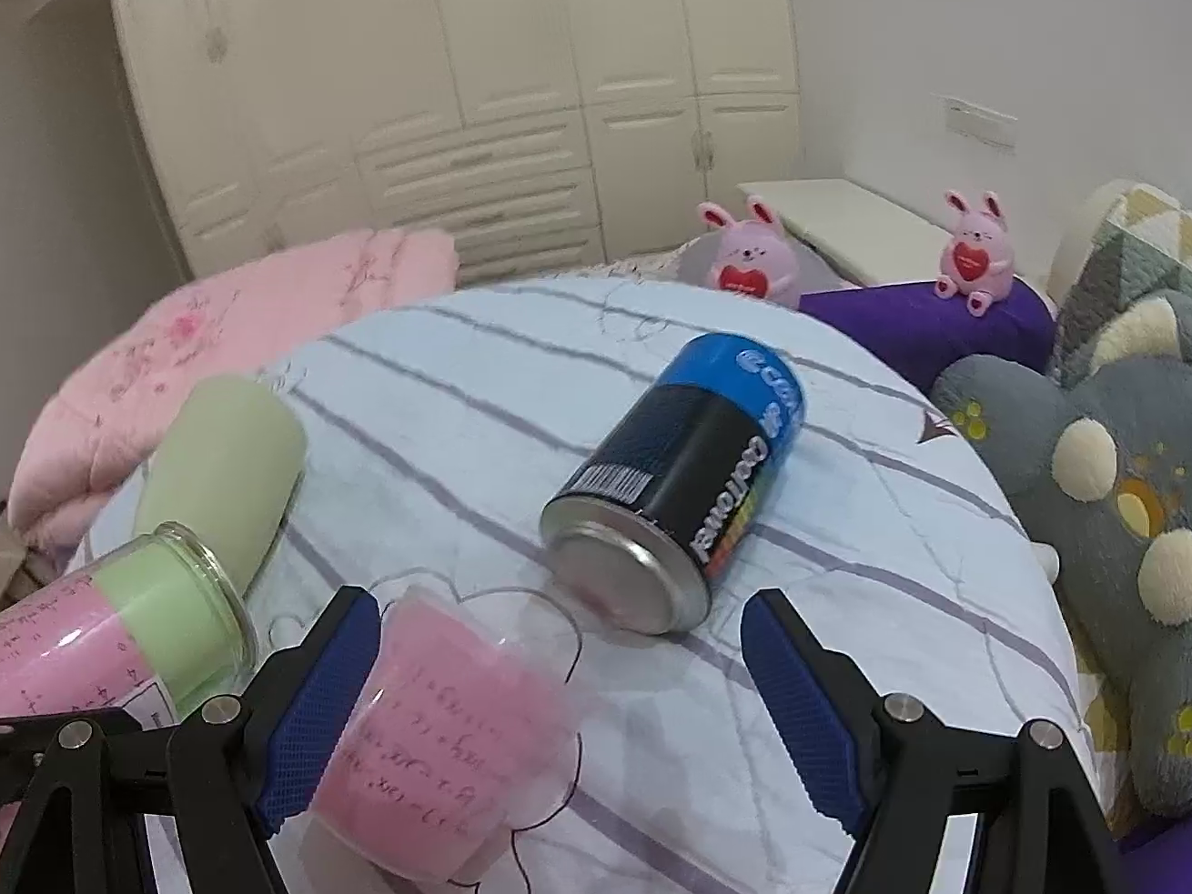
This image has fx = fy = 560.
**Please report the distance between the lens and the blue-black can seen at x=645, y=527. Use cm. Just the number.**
16.0

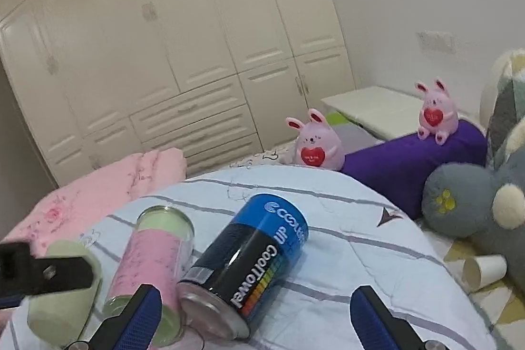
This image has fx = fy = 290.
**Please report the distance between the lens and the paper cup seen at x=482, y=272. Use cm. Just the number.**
44.5

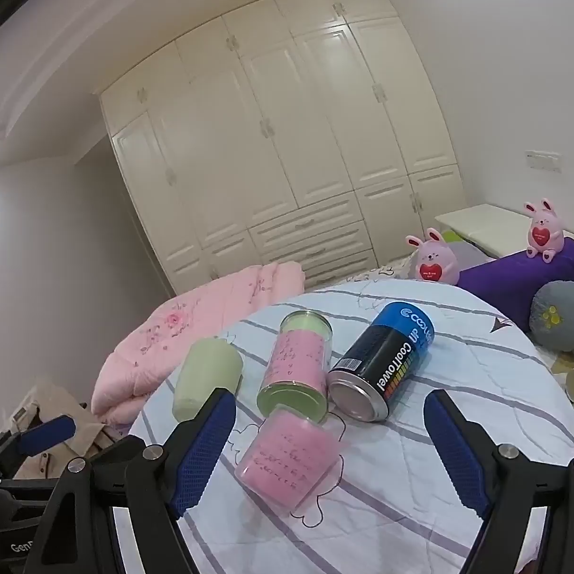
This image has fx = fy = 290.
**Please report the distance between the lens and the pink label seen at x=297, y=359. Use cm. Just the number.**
27.6

